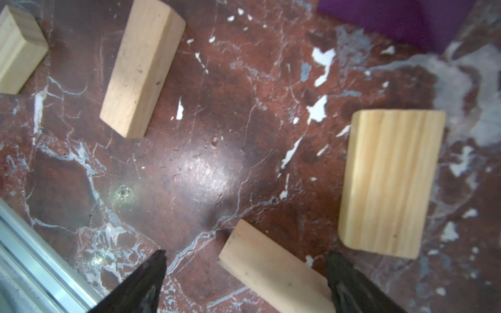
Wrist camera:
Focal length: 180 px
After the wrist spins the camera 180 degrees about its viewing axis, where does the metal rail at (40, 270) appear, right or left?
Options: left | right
right

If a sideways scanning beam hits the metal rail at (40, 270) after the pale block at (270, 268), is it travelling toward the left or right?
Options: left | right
left

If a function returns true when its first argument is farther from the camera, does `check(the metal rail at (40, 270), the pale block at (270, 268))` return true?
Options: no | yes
yes

